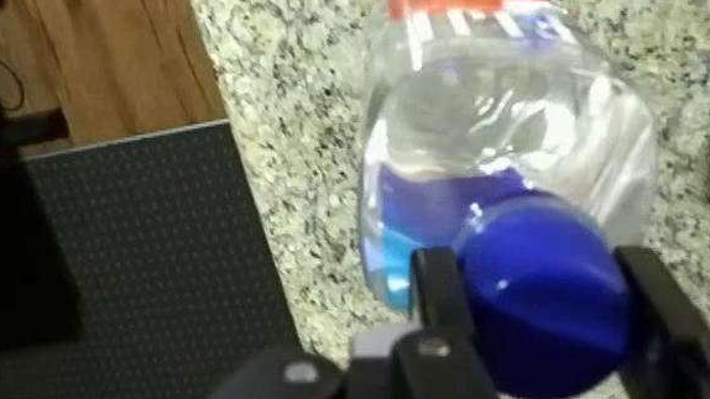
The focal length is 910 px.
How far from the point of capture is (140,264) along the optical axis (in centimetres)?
177.0

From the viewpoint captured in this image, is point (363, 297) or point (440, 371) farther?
point (363, 297)

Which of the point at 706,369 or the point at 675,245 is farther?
the point at 675,245

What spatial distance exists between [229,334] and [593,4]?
4.375 ft

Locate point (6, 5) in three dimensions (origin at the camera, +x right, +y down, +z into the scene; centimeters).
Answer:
(-61.1, -34.1, 162.2)

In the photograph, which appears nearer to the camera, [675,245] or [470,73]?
[470,73]

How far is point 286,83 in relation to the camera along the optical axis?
2.110 feet

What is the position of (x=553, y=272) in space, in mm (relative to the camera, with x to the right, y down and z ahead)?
(33, 12, 148)

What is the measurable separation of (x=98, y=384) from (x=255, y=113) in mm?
1412

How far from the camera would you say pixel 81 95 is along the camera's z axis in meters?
1.658

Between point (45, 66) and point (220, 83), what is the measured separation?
3.638 ft

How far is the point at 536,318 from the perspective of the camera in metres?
0.150

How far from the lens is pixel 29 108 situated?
169.1cm

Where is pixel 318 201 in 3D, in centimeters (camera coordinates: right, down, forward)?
(-2.7, 0.2, 67.3)

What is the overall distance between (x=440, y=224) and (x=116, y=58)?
150.4 cm

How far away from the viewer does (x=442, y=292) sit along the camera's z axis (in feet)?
0.491

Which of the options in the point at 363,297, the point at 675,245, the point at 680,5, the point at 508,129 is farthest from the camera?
the point at 363,297

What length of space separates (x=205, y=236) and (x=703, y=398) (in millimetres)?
1621

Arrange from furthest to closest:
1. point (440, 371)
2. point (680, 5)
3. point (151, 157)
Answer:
point (151, 157)
point (680, 5)
point (440, 371)

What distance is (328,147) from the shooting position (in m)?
0.654

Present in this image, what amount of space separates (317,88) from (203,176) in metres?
1.053

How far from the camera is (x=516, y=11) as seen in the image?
0.232 metres

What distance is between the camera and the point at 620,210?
198 millimetres
